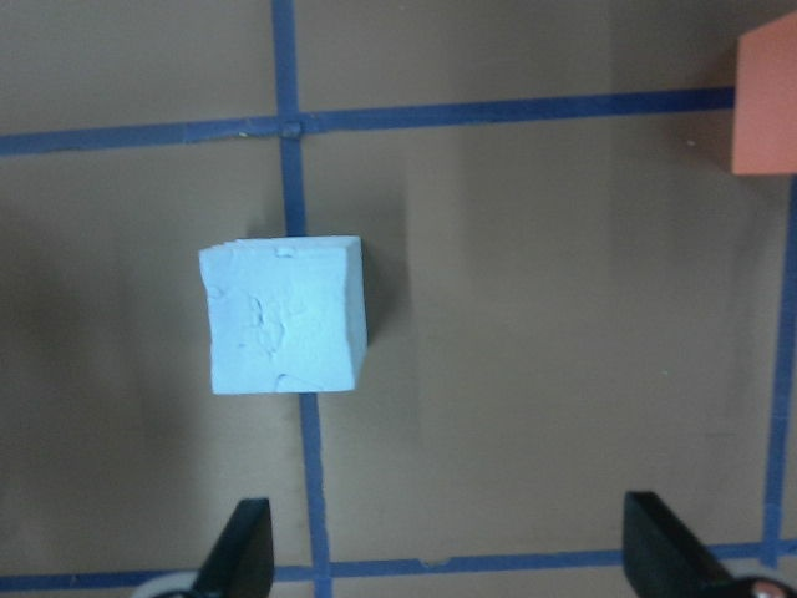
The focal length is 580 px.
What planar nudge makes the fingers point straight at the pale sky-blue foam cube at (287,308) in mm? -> I'd say 57 mm to the left and 46 mm up.
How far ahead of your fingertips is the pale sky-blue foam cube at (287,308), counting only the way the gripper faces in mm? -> 75 mm.
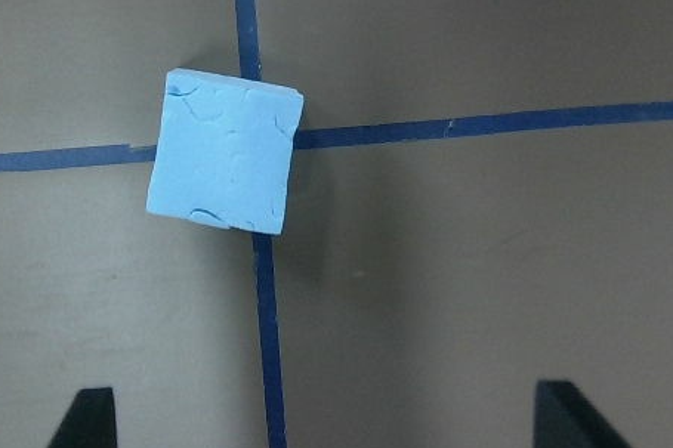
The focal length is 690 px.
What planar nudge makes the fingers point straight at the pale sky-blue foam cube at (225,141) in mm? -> I'd say 31 mm to the left and 47 mm up.
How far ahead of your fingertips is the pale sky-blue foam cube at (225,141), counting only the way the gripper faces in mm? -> 134 mm.
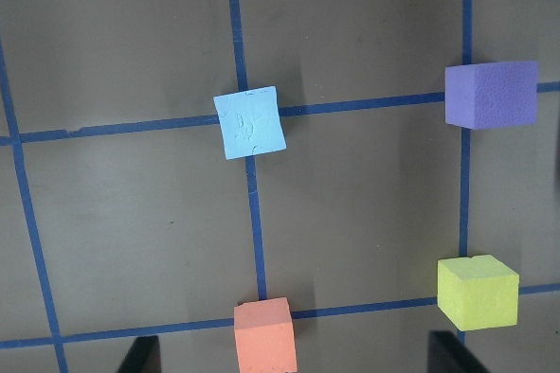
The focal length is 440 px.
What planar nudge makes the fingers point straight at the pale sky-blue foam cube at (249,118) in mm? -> I'd say 21 mm to the left and 91 mm up.
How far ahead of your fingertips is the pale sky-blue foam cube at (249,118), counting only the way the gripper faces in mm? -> 262 mm.
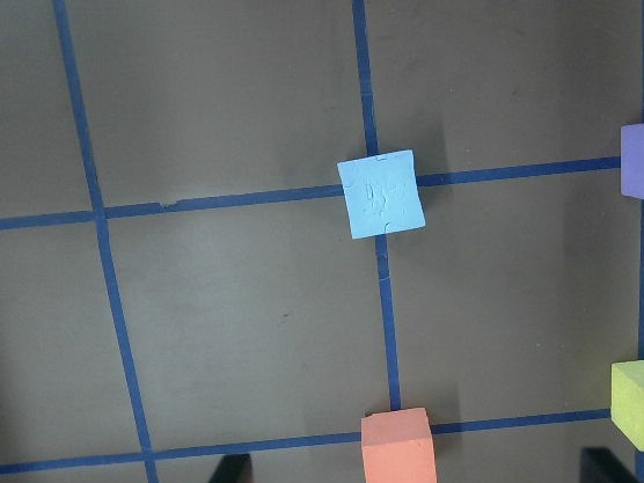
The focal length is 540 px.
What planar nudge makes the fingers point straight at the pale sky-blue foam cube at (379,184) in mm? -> I'd say 8 mm to the left and 93 mm up.
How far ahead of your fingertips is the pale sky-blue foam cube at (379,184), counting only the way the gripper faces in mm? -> 264 mm.
